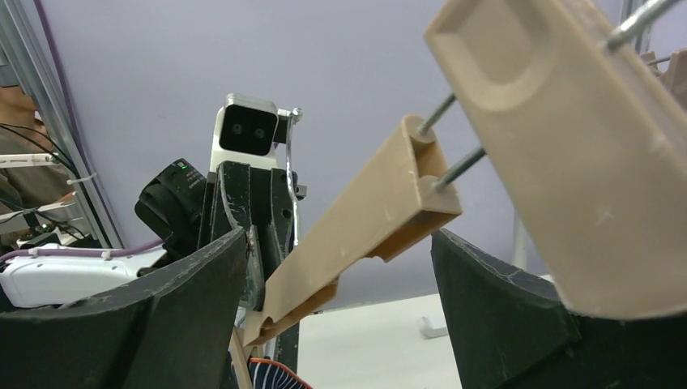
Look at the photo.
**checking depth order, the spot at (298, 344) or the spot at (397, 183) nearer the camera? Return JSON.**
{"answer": "spot at (397, 183)"}

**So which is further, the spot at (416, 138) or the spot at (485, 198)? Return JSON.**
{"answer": "spot at (485, 198)"}

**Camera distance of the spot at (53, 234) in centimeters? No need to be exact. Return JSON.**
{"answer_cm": 45}

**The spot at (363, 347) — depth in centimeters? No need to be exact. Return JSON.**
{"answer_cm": 63}

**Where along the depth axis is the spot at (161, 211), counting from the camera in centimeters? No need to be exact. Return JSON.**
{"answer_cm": 32}

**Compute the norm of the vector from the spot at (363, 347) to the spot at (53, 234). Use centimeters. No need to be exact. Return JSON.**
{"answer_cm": 50}

